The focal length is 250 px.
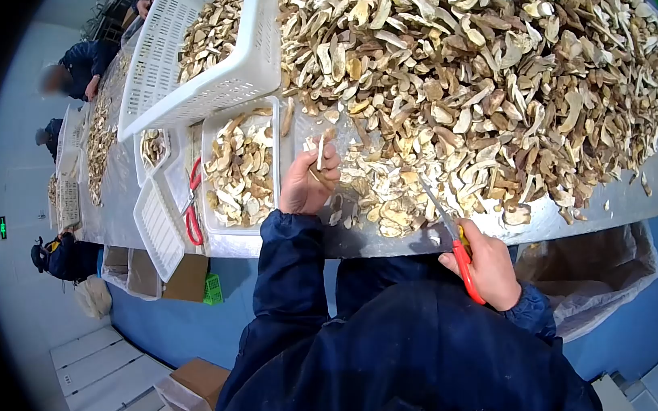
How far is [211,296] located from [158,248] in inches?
41.48

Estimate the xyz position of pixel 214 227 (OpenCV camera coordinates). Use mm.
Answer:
(-261, 49, 517)

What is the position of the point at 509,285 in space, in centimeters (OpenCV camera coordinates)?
(22.7, 10.4, 24.4)

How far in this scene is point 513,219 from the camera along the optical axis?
0.325m

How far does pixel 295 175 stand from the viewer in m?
0.340

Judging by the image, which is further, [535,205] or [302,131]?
[302,131]

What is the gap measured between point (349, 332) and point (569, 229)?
16.75 inches

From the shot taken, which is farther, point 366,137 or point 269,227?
point 366,137

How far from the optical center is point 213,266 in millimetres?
1572

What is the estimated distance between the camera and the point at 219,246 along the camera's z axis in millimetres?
549

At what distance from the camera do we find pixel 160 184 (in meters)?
0.612

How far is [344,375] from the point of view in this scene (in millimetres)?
191

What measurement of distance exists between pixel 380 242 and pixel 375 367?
0.802 ft

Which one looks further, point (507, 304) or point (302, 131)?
point (302, 131)

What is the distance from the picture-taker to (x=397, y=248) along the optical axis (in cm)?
40.4

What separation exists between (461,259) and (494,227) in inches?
5.73

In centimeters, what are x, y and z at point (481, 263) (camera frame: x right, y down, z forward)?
(18.5, 7.2, 25.6)

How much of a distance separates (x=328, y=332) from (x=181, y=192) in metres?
0.535

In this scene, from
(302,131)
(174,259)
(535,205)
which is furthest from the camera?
(174,259)

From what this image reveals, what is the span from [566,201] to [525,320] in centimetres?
22.9

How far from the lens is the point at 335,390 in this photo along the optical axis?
175 millimetres

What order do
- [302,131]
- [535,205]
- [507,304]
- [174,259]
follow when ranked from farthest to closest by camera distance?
[174,259] > [302,131] > [535,205] > [507,304]

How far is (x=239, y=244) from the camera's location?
1.754 ft
